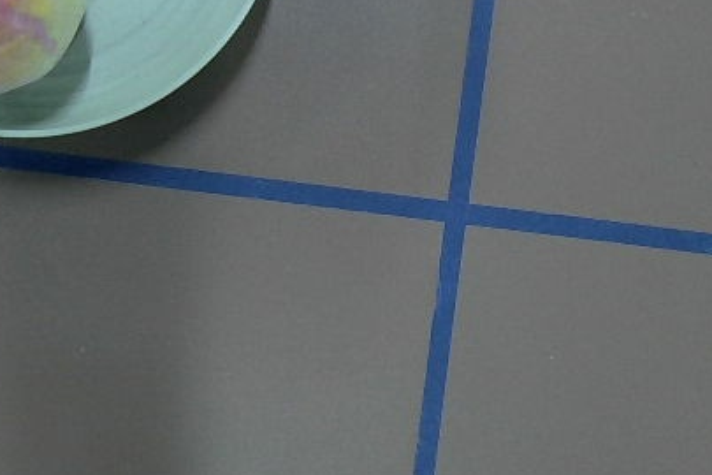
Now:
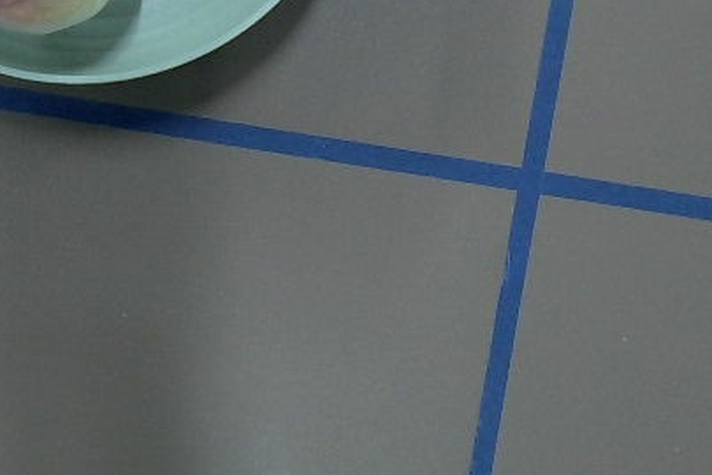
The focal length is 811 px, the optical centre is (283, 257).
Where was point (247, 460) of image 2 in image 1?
out of view
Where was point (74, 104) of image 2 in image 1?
[32, 155]
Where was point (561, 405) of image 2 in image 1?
[496, 421]
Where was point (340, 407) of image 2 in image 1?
[288, 429]
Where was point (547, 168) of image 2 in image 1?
[472, 200]
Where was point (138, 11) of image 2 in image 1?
[87, 70]
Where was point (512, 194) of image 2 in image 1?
[440, 225]
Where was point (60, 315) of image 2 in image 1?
[23, 351]
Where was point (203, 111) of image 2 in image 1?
[150, 159]
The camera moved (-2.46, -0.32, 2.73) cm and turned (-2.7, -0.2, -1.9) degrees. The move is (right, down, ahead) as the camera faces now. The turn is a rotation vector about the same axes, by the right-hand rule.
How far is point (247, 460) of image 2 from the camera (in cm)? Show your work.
Match in image 1: out of view, so can't triangulate
Depth by eye ≈ 36.6 cm
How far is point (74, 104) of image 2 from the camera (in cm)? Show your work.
Match in image 1: (32, 155)
Lens distortion: small
With the camera's turn undone = (32, 155) rotated by (2.7, 0.2, 1.9) degrees = (37, 108)
Disparity in x = 37 - 74 = -37 px
Pixels from centre = 37 - 283 = -246 px
Depth = (focal length · move right - pixels from centre · move ahead) / disparity = (811 · (-2.46) - (-246) · 2.73) / (-37) = (-1995.06 - (-671.58)) / (-37) = -1323.48 / (-37) = 35.8 cm
